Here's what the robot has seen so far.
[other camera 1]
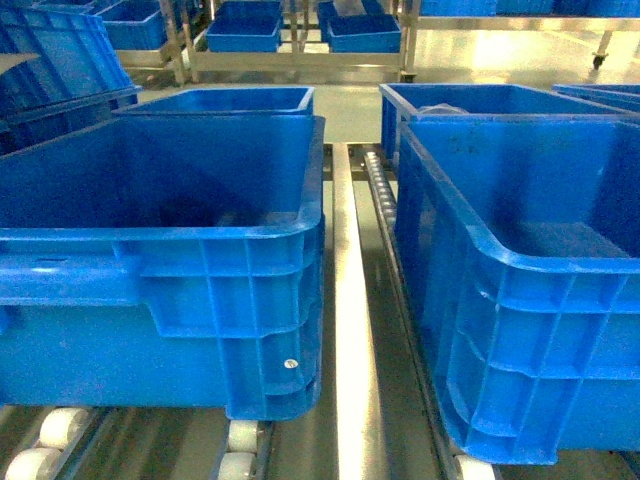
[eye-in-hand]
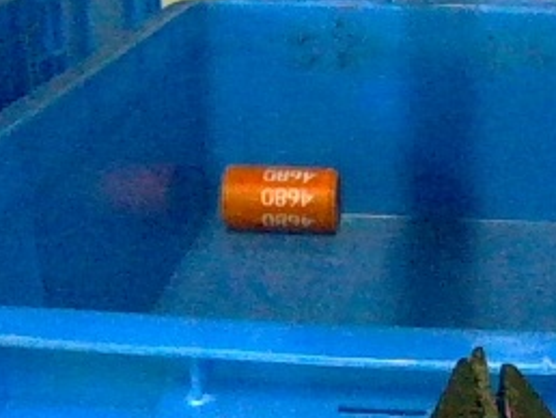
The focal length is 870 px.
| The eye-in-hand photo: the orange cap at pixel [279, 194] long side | 3 inches |
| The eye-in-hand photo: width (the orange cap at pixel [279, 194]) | 2 inches |
